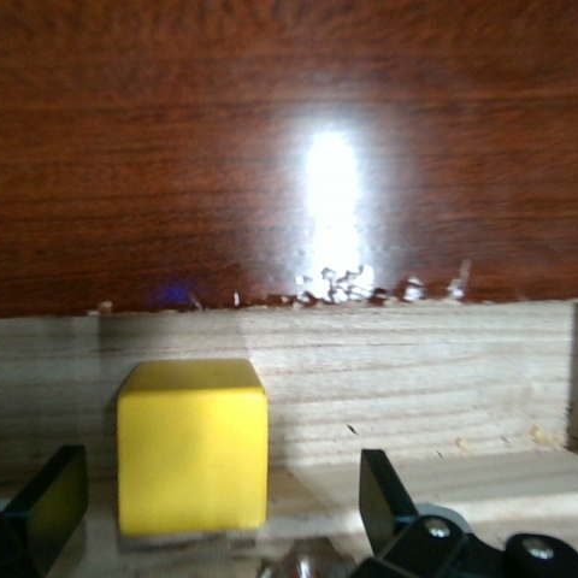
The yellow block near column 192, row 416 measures 0.051m across.
